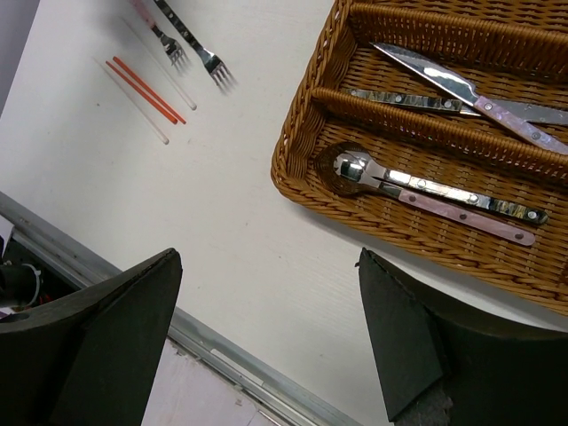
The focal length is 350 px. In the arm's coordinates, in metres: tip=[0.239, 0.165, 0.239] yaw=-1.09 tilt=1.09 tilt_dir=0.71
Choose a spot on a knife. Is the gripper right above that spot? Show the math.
Knife: pixel (461, 89)
Where the gripper would land: (367, 266)
Offset right in the image: about 0.097 m
Offset up in the image: about 0.165 m
Image right, in the arm's axes = (cos(yaw), sin(yaw)) = (cos(-1.09), sin(-1.09)) = (0.462, -0.887)
Image up, in the arm's axes = (-sin(yaw), cos(yaw)) = (0.887, 0.462)
Move = offset right * image right + offset up * image up = 0.097 * (0.462, -0.887) + 0.165 * (0.887, 0.462) = (0.191, -0.010) m
Goal = tip + move = (0.239, 0.165) + (0.191, -0.010) = (0.430, 0.155) m
Distance to move = sqrt(0.191^2 + (-0.010)^2) = 0.191 m
Lined up (within 0.02 m)? 0.191 >= 0.02, so no
